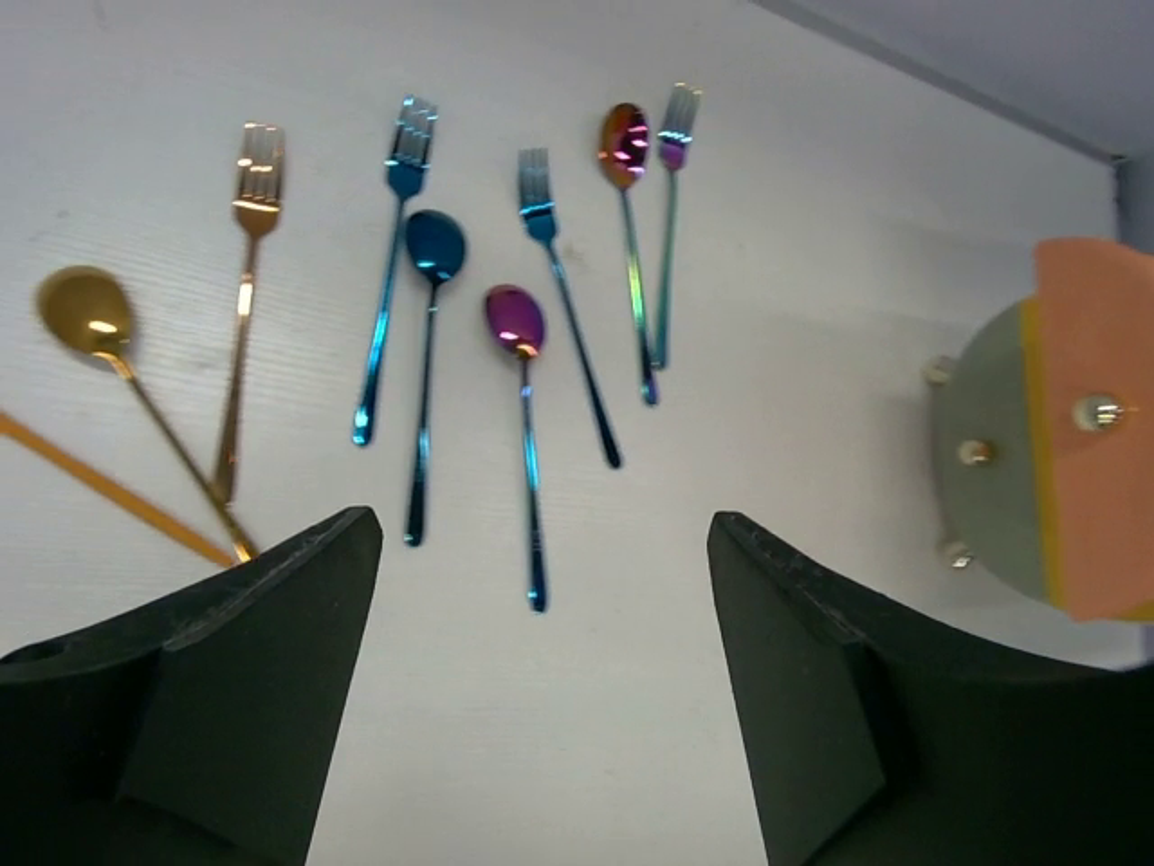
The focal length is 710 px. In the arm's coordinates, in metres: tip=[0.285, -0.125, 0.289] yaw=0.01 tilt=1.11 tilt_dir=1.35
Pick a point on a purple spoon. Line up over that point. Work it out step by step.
Purple spoon: at (514, 316)
Going straight down, the gripper lands at: (354, 552)
Offset right in the image ≈ 0.085 m
Offset up in the image ≈ 0.143 m
Image right, in the arm's axes = (cos(yaw), sin(yaw)) = (cos(0.01), sin(0.01)) = (1.000, 0.010)
Image up, in the arm's axes = (-sin(yaw), cos(yaw)) = (-0.010, 1.000)
Move = offset right × image right + offset up × image up = 0.085 × (1.000, 0.010) + 0.143 × (-0.010, 1.000) = (0.084, 0.144) m
New position = tip + move = (0.285, -0.125) + (0.084, 0.144) = (0.369, 0.019) m
Distance to move = √(0.084² + 0.144²) = 0.167 m
Lined up before the move (within 0.02 m)? 0.167 ≥ 0.02, so no
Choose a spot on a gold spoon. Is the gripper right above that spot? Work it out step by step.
Gold spoon: at (82, 302)
Going straight down, the gripper lands at: (354, 552)
Offset right in the image ≈ -0.140 m
Offset up in the image ≈ 0.120 m
Image right, in the arm's axes = (cos(yaw), sin(yaw)) = (cos(0.01), sin(0.01)) = (1.000, 0.010)
Image up, in the arm's axes = (-sin(yaw), cos(yaw)) = (-0.010, 1.000)
Move = offset right × image right + offset up × image up = -0.140 × (1.000, 0.010) + 0.120 × (-0.010, 1.000) = (-0.141, 0.119) m
New position = tip + move = (0.285, -0.125) + (-0.141, 0.119) = (0.144, -0.006) m
Distance to move = √((-0.141)² + 0.119²) = 0.185 m
Lined up (within 0.02 m)? 0.185 ≥ 0.02, so no
